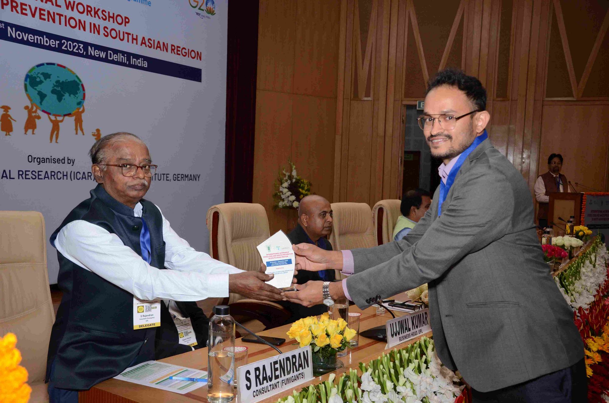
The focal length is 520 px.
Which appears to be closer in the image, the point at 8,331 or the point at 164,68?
the point at 8,331

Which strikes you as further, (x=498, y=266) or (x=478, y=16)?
(x=478, y=16)

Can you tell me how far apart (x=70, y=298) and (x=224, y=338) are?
683mm

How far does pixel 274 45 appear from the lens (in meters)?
8.20

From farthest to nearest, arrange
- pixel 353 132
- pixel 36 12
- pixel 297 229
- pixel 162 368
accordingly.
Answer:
pixel 353 132
pixel 36 12
pixel 297 229
pixel 162 368

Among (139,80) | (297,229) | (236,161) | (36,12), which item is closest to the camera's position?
(297,229)

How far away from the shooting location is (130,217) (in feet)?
6.62

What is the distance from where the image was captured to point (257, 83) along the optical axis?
802 centimetres

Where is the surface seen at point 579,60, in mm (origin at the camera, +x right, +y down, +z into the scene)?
(4462, -2294, 8445)

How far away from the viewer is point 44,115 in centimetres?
489

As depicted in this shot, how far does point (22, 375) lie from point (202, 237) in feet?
20.5

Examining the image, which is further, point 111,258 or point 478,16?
point 478,16

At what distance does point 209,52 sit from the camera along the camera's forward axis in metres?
6.68

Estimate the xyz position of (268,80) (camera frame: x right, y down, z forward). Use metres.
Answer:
(-0.57, -1.89, 8.16)

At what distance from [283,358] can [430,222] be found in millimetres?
795

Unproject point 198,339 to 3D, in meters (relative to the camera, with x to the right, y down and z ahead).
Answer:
(-0.48, 0.63, 2.37)

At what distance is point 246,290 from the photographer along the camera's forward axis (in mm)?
2043

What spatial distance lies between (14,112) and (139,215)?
3.30 meters

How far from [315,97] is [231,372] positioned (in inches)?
310

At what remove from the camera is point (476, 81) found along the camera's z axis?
1.58m

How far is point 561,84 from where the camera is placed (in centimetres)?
855

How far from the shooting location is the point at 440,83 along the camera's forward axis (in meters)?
1.58

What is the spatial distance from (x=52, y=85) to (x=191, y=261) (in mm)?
3451
